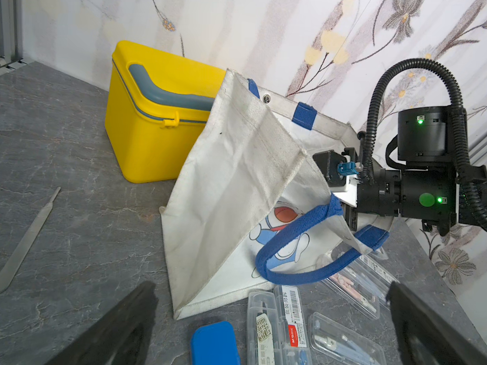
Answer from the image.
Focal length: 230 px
1. To centre the blue handle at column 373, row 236 in the photo, should the camera be panned left or right?
A: left B: right
B
2. To put the blue handle dead centre, is aiming the camera a bit more to the left the correct fix?
A: no B: yes
A
